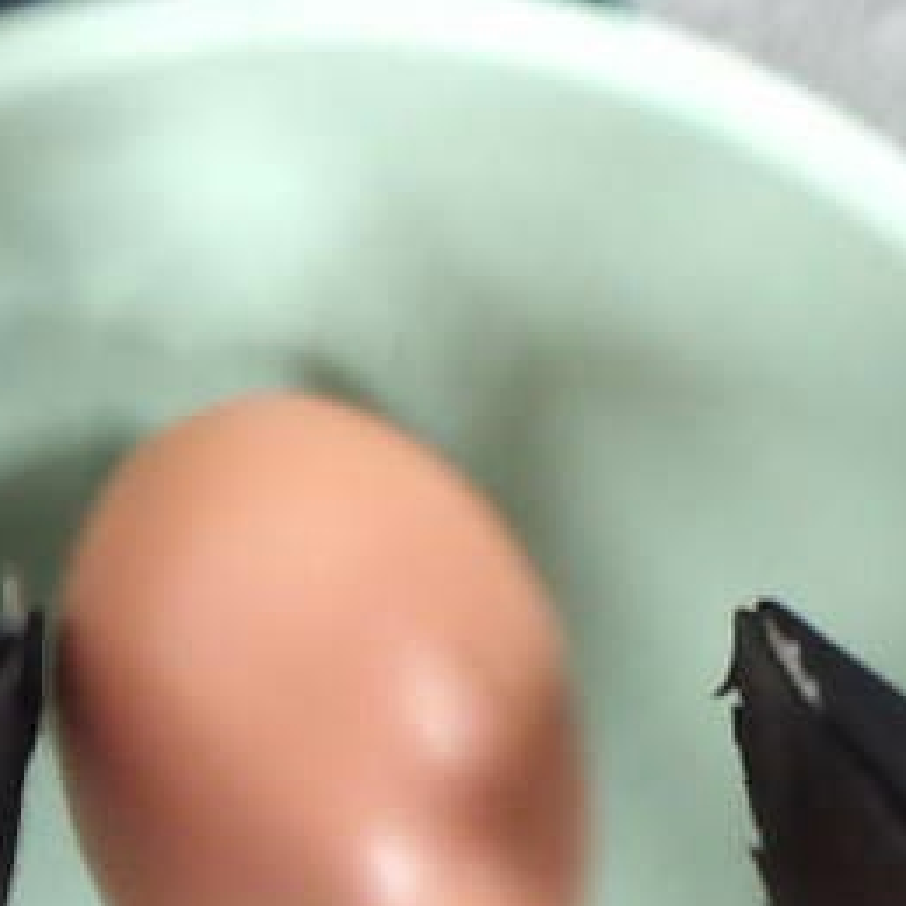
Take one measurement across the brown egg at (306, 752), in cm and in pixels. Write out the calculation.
Physical size ~ 3.8 cm
Edges: (72, 793), (569, 707)
Size in the image = sqrt((569 - 72)**2 + (793 - 707)**2) = 504 px
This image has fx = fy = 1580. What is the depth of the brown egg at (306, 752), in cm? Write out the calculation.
Distance = focal length * physical size / size in the image = 1580 * 3.8 / 504 = 11.9 cm
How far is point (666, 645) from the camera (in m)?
0.152
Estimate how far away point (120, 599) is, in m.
0.120
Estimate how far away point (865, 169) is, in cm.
12.2
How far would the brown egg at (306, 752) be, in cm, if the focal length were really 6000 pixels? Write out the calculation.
Distance = focal length * physical size / size in the image = 6000 * 3.8 / 504 = 45.2 cm
